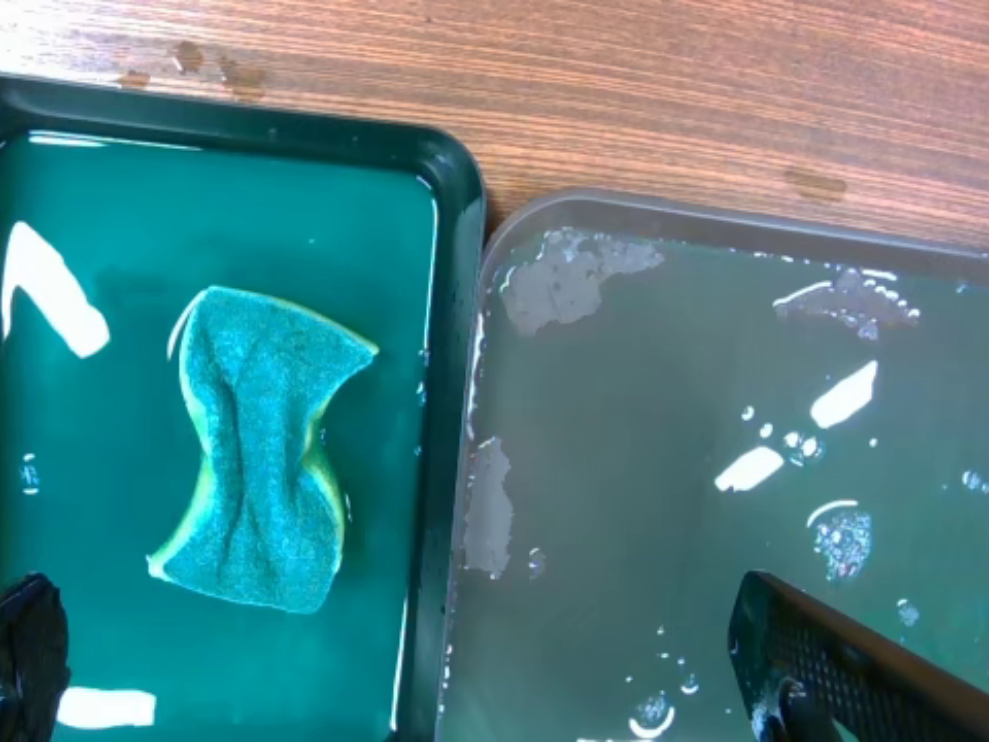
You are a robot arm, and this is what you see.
> In the approach direction, what's the distance between the fingertips and the green sponge seen at column 258, row 485, in mm?
131 mm.
> Looking at the image, how far left or right of the fingertips is the green sponge seen at column 258, row 485, in mm?
Left by 50 mm.
